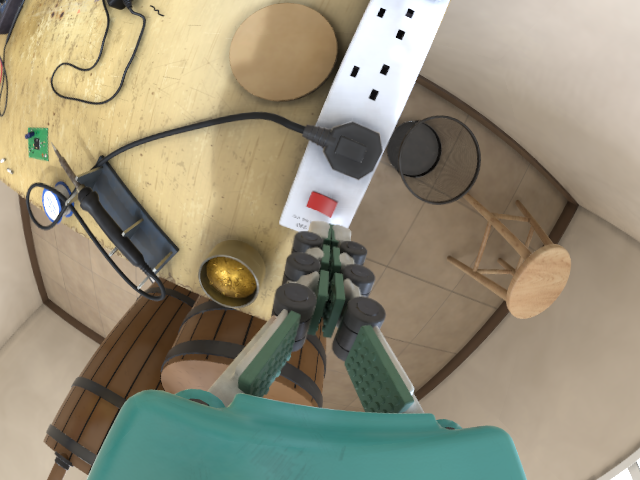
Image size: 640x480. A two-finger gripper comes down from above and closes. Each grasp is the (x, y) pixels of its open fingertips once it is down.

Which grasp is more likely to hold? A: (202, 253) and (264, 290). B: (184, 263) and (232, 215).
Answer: A

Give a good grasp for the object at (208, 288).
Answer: [[201, 248], [270, 288]]

